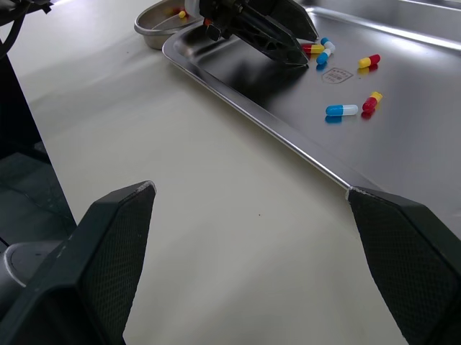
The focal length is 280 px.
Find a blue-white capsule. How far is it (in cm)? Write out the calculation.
Location: (333, 111)
Edge pixels: (325, 110), (357, 110)
Size in pixels = 357 − 325 = 32 px
Real size ≈ 2.2 cm
Distance from the camera = focal length × real size ÷ size in pixels = 280 × 2.2 ÷ 32 = 19.2 cm
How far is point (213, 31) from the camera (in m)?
0.257
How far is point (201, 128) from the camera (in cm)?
22.5
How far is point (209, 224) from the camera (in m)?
0.164
